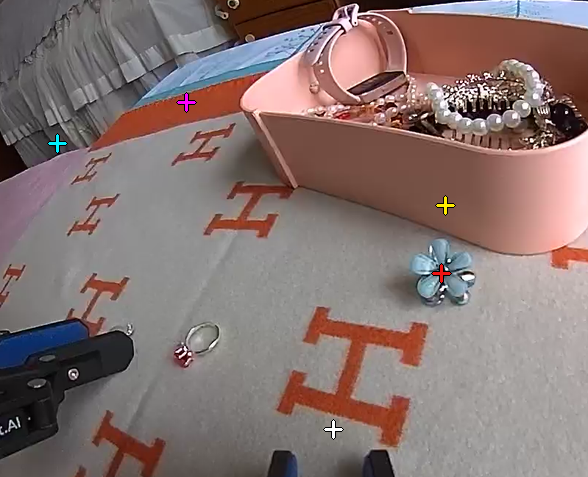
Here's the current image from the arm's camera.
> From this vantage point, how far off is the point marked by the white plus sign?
The depth is 132 mm.
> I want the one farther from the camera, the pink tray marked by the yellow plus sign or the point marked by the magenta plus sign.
The point marked by the magenta plus sign is the more distant one.
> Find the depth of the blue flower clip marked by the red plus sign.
Approximately 145 mm.
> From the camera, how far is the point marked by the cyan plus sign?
Roughly 1865 mm from the viewpoint.
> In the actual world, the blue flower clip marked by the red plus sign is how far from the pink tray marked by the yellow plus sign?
Roughly 30 mm.
